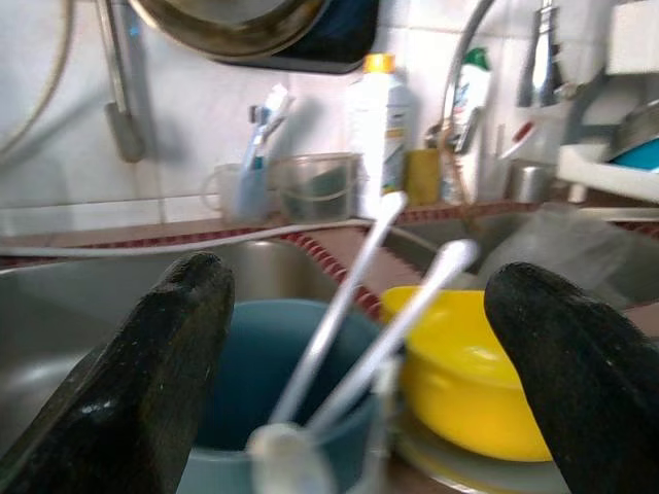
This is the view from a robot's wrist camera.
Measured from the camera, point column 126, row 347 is 6.3 cm away.
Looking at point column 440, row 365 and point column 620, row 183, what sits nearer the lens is point column 440, row 365.
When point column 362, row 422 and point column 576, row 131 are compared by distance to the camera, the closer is point column 362, row 422.
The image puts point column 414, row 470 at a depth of 19.9 cm.
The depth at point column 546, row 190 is 75.0 cm.
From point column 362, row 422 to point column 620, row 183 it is 70.1 cm.
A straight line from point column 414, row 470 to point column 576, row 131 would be 75.9 cm long.
